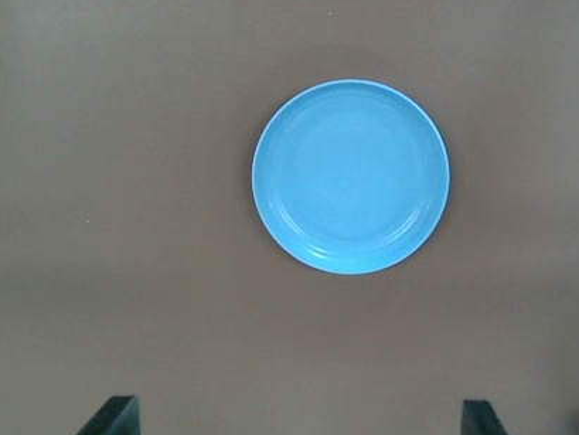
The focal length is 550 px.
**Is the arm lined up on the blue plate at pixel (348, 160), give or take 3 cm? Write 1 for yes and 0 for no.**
0

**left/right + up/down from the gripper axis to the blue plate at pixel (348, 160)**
right 2.2 cm and up 6.7 cm

